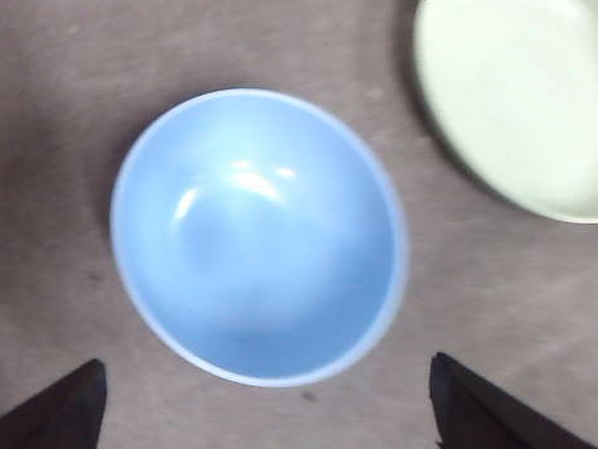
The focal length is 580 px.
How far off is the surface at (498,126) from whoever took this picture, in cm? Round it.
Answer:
39 cm.
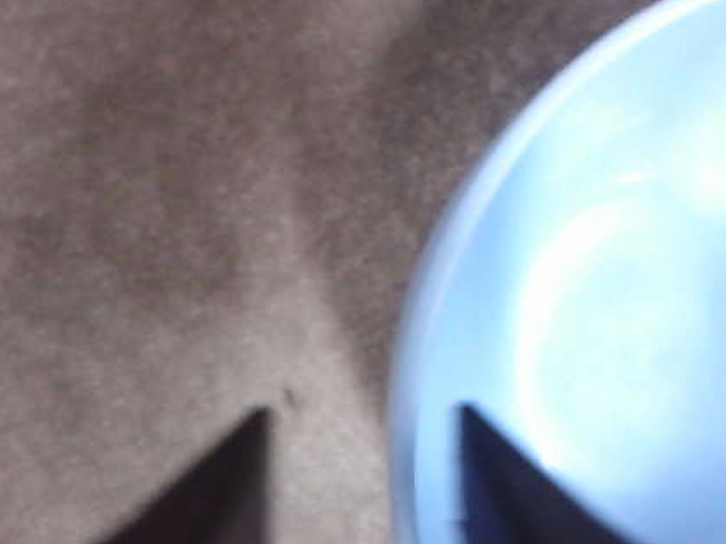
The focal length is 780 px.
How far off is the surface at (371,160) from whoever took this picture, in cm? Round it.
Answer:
15 cm.
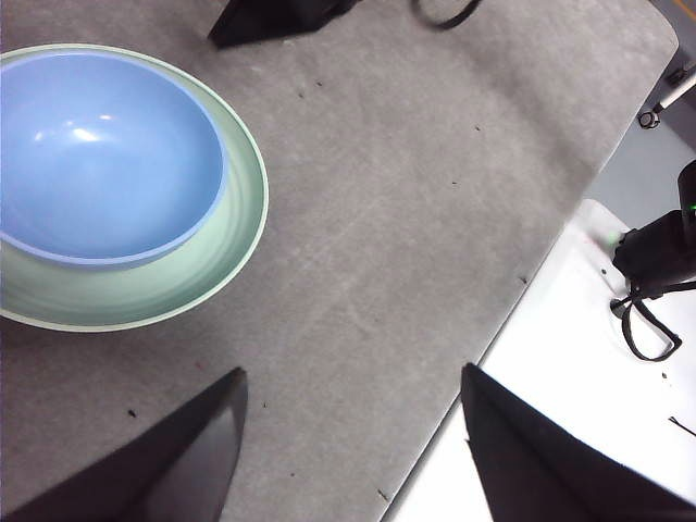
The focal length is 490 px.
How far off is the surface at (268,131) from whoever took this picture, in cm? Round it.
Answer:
39 cm.
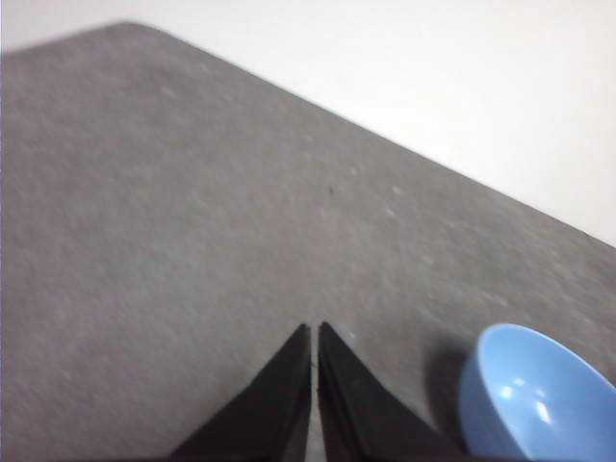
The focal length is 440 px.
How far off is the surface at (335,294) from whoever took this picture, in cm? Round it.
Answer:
34 cm.
